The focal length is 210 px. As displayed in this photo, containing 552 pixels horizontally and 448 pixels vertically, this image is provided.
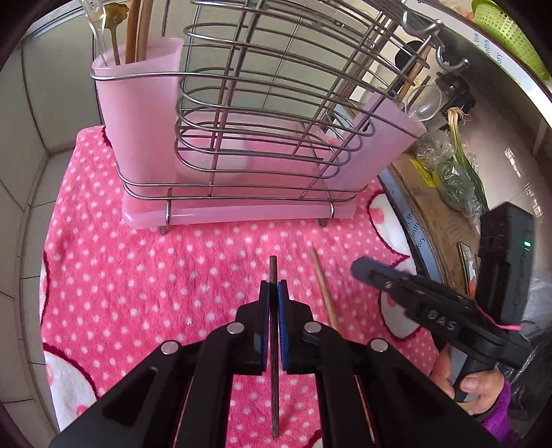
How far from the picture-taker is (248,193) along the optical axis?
20.8 cm

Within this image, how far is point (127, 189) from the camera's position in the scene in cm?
15.8

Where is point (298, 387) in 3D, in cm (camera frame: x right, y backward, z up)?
(2.4, -17.0, -15.3)

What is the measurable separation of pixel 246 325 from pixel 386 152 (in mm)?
191

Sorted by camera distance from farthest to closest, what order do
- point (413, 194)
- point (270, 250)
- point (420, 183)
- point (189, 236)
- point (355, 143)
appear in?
point (420, 183)
point (413, 194)
point (270, 250)
point (189, 236)
point (355, 143)

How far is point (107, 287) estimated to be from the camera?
0.497 ft

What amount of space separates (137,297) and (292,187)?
182mm

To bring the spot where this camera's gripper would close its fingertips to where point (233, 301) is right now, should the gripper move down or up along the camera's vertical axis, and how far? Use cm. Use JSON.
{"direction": "down", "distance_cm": 3.0}

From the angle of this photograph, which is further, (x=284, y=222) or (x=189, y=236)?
(x=284, y=222)

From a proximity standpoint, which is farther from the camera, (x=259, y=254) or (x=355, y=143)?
(x=259, y=254)

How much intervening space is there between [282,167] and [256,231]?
83 millimetres

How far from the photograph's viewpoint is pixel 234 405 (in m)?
0.14

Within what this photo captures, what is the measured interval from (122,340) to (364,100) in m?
0.63

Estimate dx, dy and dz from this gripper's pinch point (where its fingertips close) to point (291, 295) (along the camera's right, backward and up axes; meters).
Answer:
(0.017, -0.081, -0.028)

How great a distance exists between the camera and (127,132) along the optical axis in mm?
103

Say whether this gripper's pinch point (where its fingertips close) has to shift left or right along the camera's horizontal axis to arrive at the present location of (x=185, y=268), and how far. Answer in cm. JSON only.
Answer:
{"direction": "left", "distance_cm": 8.5}

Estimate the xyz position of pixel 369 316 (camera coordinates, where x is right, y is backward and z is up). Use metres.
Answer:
(0.118, -0.232, -0.103)

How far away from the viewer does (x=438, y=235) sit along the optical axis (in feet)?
1.05

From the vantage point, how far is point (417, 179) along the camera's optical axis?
1.302 ft

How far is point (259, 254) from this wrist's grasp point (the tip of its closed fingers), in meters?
0.10

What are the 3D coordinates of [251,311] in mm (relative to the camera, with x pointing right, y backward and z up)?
(-10, -90, -35)

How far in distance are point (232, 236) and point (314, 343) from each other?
0.17 metres

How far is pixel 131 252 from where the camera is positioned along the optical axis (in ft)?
0.58

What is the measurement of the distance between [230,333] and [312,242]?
0.19 metres

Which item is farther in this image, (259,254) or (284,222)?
(284,222)

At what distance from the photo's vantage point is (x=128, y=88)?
74 mm

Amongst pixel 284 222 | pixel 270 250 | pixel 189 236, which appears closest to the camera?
pixel 189 236
